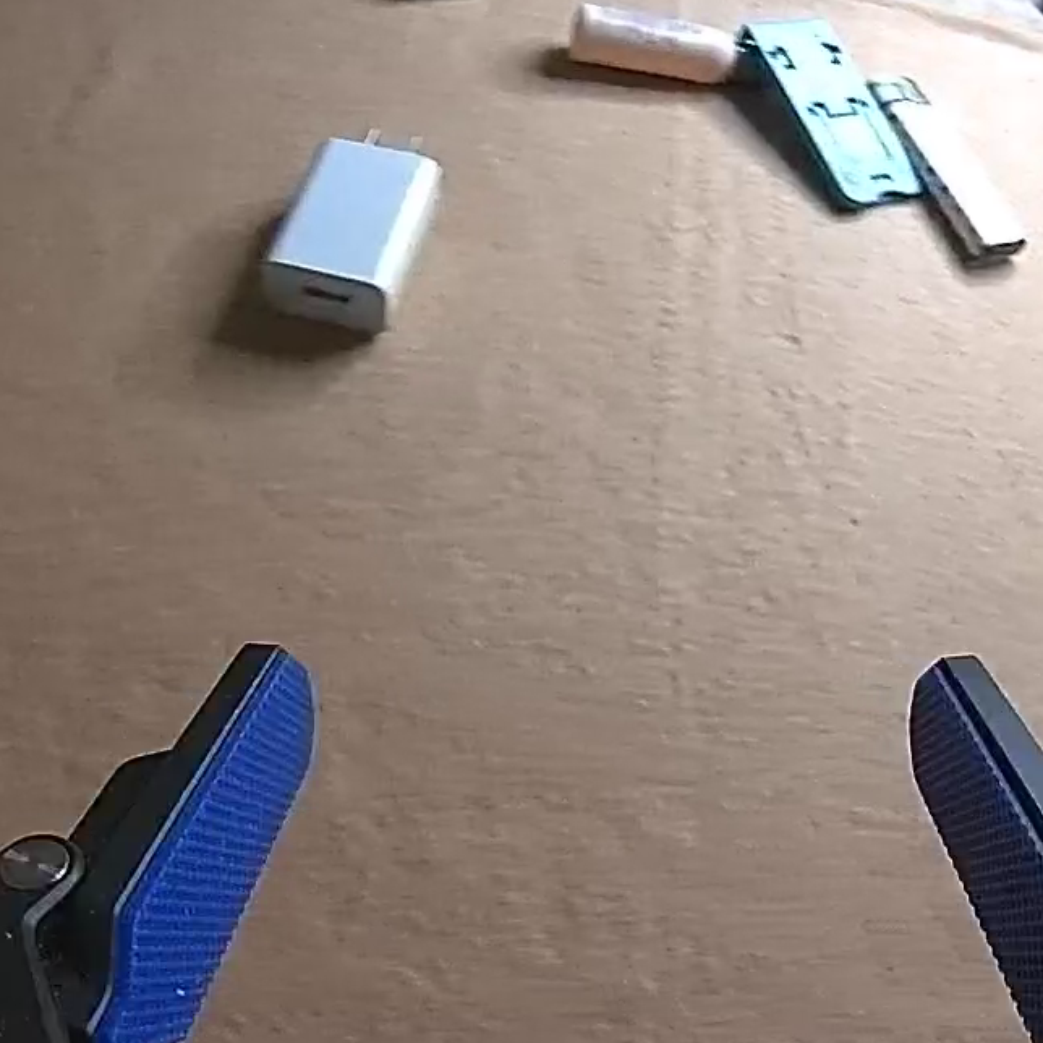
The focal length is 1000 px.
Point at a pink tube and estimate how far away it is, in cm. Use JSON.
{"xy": [650, 46], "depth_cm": 32.0}
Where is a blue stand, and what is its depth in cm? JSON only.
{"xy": [828, 107], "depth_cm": 32.3}
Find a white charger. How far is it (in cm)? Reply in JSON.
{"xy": [350, 237], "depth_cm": 24.7}
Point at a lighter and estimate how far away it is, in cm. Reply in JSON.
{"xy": [957, 180], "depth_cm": 32.0}
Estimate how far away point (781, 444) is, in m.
0.264
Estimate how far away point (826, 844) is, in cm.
20.9
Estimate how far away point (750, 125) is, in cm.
32.9
